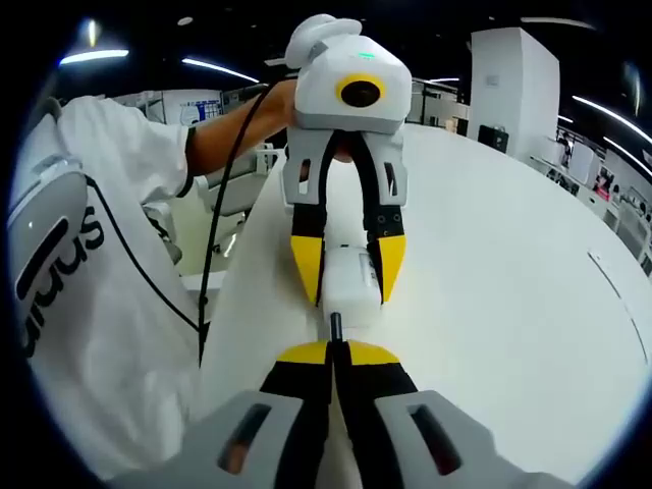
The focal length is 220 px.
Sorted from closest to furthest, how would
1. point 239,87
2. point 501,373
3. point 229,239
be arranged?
point 501,373
point 229,239
point 239,87

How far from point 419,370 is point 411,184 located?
327 mm

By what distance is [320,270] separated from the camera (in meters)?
0.147

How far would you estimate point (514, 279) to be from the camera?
0.170 meters

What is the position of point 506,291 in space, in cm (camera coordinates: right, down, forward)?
(16.7, 4.3, 15.9)

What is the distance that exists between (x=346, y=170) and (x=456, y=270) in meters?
0.313

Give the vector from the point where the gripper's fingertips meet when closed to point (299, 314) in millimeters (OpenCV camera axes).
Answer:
(-40, -6, 26)

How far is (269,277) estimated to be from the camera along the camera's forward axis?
184 millimetres

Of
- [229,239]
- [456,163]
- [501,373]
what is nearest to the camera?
[501,373]

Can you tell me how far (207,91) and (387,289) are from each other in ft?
25.483

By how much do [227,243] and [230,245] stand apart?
3.4 cm

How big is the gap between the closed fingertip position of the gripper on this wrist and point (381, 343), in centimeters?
2.2

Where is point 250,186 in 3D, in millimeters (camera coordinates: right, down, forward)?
(-563, -396, 1274)

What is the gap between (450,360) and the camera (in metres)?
0.117

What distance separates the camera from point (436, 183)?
37.7cm

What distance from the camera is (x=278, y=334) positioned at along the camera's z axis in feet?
0.455

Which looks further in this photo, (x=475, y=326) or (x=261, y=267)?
(x=261, y=267)

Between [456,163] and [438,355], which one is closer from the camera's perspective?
[438,355]

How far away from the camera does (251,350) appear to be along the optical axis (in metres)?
0.127

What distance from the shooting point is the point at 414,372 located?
0.114 meters

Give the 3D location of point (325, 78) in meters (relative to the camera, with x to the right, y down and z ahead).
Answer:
(-0.006, -0.094, 0.092)

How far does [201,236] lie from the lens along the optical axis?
55.70 inches

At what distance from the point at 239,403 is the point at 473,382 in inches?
5.41

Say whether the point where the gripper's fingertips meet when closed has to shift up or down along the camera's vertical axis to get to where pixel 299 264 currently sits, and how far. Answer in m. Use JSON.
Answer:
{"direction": "up", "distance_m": 0.044}

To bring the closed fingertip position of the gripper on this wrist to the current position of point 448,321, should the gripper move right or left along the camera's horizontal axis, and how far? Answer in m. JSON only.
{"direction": "right", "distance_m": 0.075}

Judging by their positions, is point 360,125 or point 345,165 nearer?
point 360,125

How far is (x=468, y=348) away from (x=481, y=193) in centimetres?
35.8
